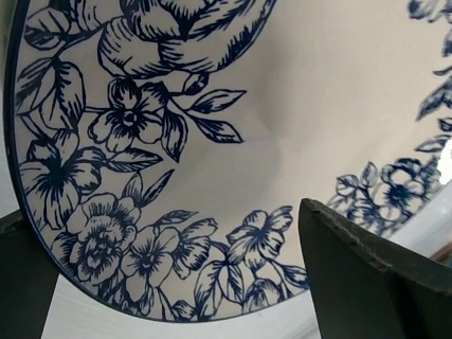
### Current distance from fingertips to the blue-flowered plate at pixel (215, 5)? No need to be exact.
Approx. 0.07 metres.

